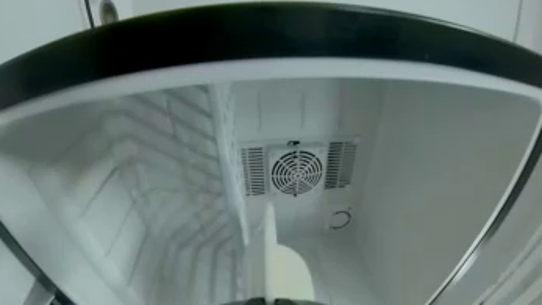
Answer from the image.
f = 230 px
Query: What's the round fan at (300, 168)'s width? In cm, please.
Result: around 8.0 centimeters
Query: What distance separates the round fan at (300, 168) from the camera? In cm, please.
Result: around 35.4 centimeters
